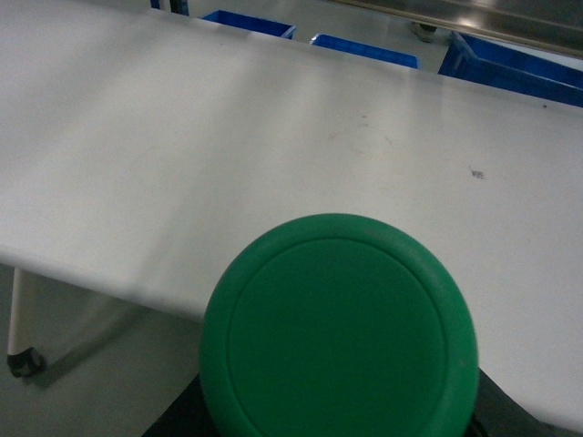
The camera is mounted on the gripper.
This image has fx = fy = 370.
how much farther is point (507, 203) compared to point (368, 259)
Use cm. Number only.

36.2

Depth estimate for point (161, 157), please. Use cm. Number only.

39.5

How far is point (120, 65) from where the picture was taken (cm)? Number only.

51.0

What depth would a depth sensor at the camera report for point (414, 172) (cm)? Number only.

43.9

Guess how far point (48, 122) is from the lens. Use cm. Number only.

41.2

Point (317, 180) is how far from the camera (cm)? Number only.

40.5

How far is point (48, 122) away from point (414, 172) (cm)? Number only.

43.3

